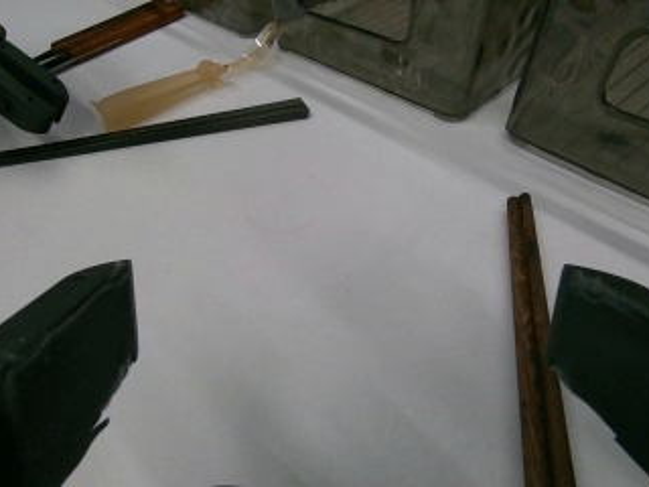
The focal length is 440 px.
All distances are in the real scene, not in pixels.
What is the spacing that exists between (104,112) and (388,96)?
160 mm

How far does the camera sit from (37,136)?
0.827ft

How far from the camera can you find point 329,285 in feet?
0.555

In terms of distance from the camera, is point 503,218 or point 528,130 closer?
point 503,218

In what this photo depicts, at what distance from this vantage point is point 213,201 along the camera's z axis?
0.670ft

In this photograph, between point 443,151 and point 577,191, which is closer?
point 577,191

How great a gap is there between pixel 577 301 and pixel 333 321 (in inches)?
3.55

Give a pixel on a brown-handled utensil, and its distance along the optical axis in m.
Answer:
(110, 31), 0.327 m

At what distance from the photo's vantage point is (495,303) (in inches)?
6.29

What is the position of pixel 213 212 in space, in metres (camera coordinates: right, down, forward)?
(-0.051, -0.014, 0.200)

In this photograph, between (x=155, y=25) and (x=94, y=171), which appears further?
(x=155, y=25)

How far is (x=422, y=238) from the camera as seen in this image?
182 mm

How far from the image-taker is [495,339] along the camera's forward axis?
0.151 m

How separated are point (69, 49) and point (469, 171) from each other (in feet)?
0.962

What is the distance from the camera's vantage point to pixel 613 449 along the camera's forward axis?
127 mm

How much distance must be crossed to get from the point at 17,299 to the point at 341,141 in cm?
16.5

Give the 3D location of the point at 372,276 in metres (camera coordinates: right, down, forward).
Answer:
(0.018, 0.013, 0.171)

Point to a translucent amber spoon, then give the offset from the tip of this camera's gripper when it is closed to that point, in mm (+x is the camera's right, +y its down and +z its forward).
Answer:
(161,96), offset (-96, -92, 138)

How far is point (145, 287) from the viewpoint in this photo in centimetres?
17.4
